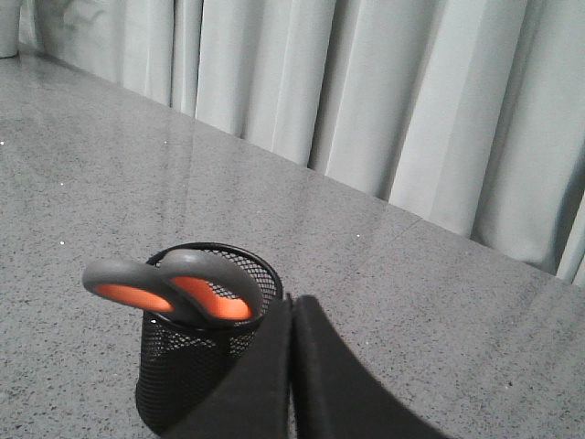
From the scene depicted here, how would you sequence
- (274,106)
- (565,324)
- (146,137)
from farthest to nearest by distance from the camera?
(274,106), (146,137), (565,324)

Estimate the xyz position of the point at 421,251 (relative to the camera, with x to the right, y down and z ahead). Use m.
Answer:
(0.160, 0.052, 0.571)

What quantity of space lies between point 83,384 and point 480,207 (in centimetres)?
55.7

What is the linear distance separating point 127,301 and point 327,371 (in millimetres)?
152

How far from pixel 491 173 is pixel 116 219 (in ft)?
1.649

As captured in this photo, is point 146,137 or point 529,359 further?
point 146,137

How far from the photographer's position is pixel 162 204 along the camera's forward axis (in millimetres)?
550

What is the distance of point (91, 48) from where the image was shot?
1.030 meters

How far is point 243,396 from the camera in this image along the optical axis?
7.1 cm

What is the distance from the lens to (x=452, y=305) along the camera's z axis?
1.558ft

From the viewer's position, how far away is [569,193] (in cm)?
59.9

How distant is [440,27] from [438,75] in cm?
6.2

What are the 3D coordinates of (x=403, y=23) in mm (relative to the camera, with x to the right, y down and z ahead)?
(151, -262, 633)

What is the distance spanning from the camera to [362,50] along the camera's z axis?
26.03 inches

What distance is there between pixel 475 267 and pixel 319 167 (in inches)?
12.86

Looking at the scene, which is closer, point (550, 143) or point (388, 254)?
point (388, 254)

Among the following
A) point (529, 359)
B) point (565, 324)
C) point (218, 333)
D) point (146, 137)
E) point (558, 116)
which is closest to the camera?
point (218, 333)

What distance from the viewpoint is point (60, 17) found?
42.20 inches

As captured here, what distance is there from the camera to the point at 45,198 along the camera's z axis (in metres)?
0.508

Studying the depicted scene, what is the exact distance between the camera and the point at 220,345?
0.826ft

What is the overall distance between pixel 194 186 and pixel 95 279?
439mm

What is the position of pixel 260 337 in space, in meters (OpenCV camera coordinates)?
(-0.007, 0.026, 0.091)

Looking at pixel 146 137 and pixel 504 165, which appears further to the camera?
pixel 146 137
